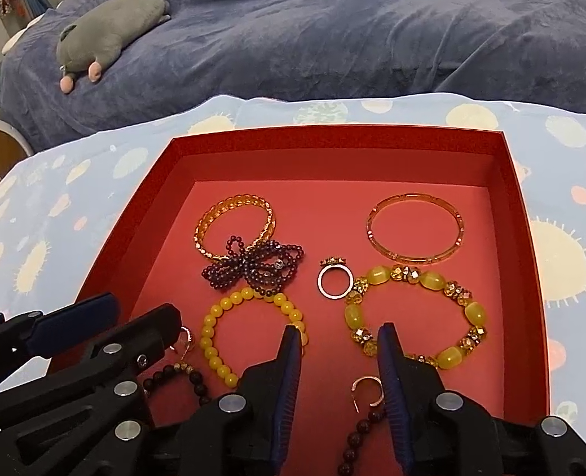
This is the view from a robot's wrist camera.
1. Where along the depth axis is pixel (245, 221), counting from the camera?
9.9 in
2. If I drew a straight line from pixel (307, 94) to pixel (304, 459), how long would it be?
28.1 in
3. Does pixel (304, 459) lie farther from the camera than pixel (484, 205)?
No
4. Work out how far pixel (307, 94) is from the camera's viewpoint.
28.4 in
5. Which object has the greater depth, pixel (224, 71) or pixel (195, 354)?
Pixel (224, 71)
6. Check whether the distance from the camera to pixel (97, 173) exceeds 6 in.
Yes
